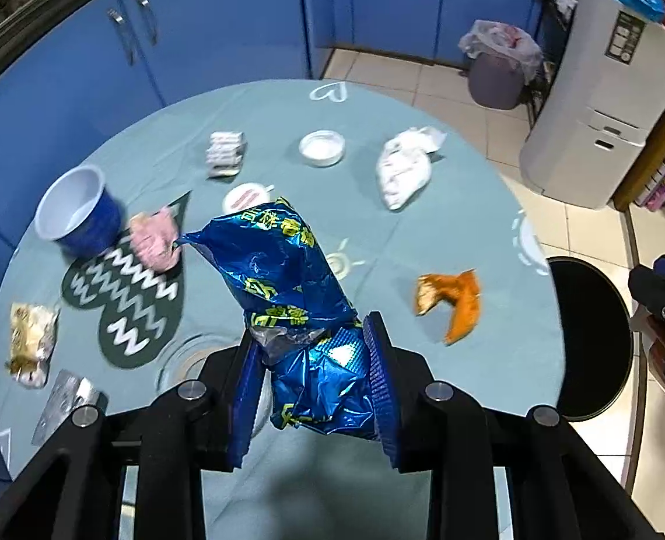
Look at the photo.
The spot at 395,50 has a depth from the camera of 1.388 metres.
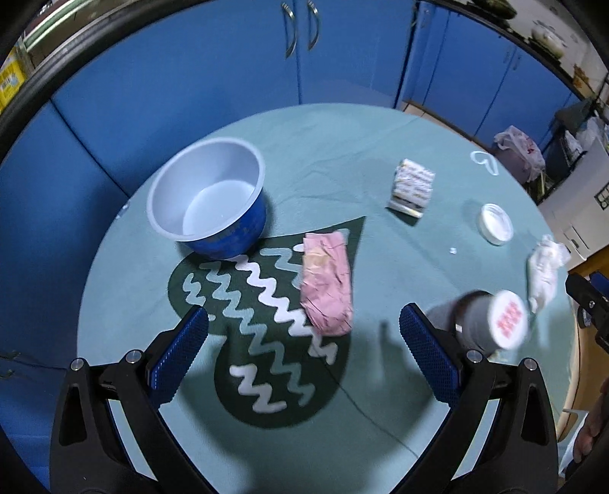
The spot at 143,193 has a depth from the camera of 0.210 metres.
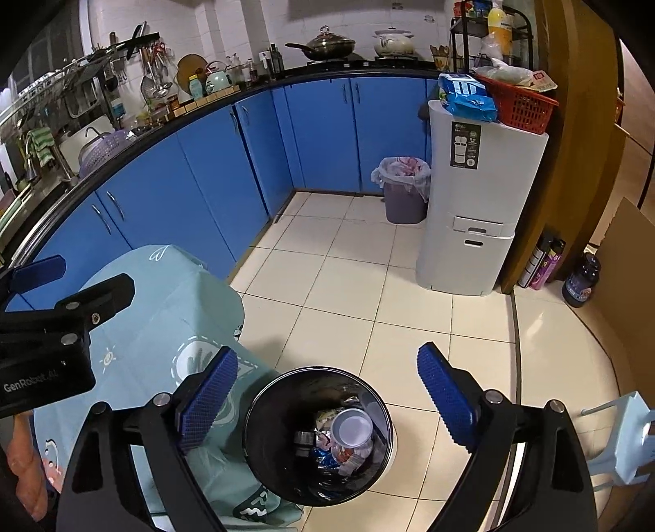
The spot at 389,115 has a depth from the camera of 1.062 metres.
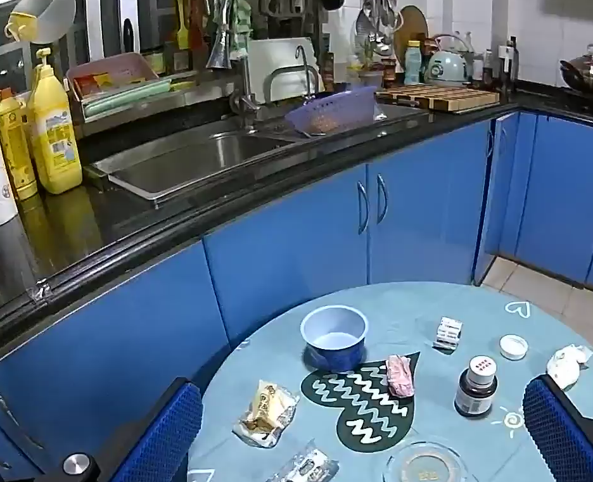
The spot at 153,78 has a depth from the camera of 0.805 metres.
